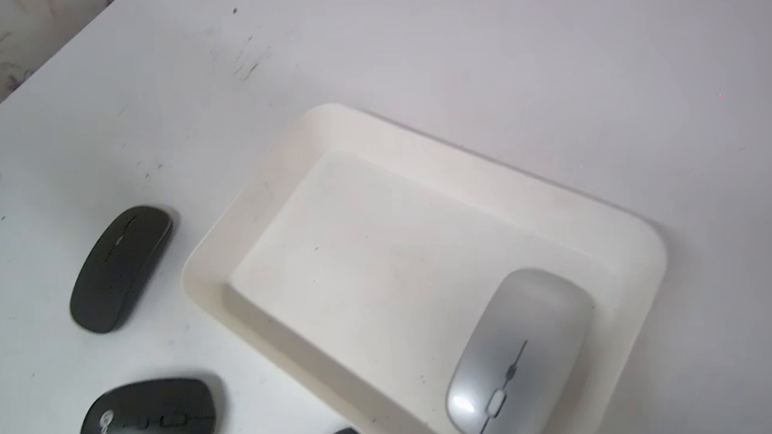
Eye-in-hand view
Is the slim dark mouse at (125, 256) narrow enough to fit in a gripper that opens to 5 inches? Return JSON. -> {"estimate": true}
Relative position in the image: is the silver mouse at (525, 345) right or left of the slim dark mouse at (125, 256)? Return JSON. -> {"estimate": "right"}
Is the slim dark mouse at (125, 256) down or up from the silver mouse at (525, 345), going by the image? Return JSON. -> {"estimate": "up"}
